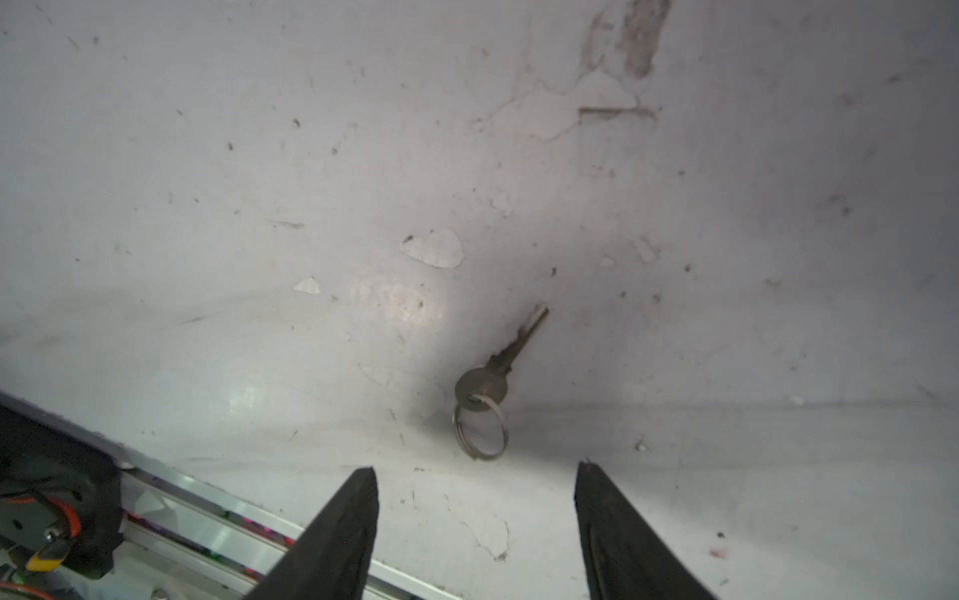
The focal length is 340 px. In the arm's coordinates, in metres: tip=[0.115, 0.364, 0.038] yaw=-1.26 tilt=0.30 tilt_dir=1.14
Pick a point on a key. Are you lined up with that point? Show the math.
Key: pixel (484, 380)
Going straight down, the gripper lands at: (483, 435)
Gap right in the picture ≈ 0.000 m
Gap up in the picture ≈ 0.020 m
Picture right, in the arm's axes = (cos(yaw), sin(yaw)) = (cos(-1.26), sin(-1.26)) = (0.306, -0.952)
Picture up, in the arm's axes = (-sin(yaw), cos(yaw)) = (0.952, 0.306)
Move = gap right × picture right + gap up × picture up = 0.000 × (0.306, -0.952) + 0.020 × (0.952, 0.306) = (0.019, 0.006) m
Target = tip + move = (0.115, 0.364) + (0.019, 0.006) = (0.134, 0.370) m
Distance to move = √(0.019² + 0.006²) = 0.01992 m
Lined up (within 0.02 m)? 0.01992 < 0.02, so yes
